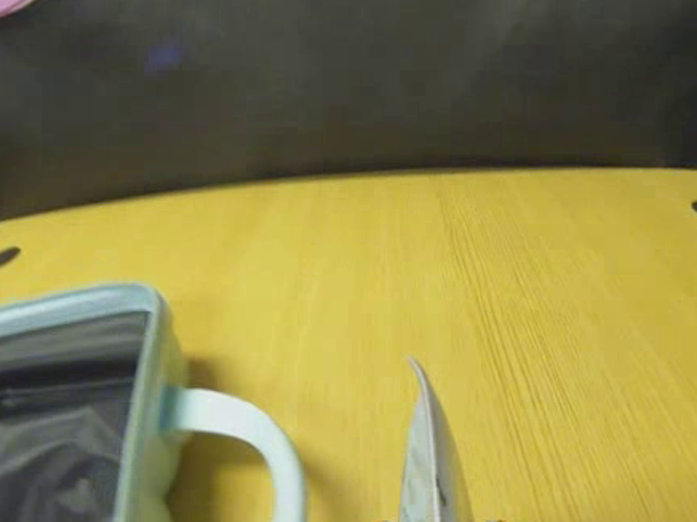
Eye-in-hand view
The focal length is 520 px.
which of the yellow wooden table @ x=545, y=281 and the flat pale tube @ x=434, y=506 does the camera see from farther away The yellow wooden table.
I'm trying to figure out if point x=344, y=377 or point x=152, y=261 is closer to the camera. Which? Point x=344, y=377.
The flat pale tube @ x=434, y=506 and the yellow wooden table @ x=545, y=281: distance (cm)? 29.7cm.
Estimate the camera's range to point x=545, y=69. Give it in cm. 49.9cm.
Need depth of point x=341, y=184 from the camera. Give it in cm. 57.6cm.
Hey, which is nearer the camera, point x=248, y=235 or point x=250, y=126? Point x=248, y=235.
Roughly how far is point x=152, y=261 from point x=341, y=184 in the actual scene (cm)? 23.1cm.
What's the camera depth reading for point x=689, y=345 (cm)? 27.9cm.
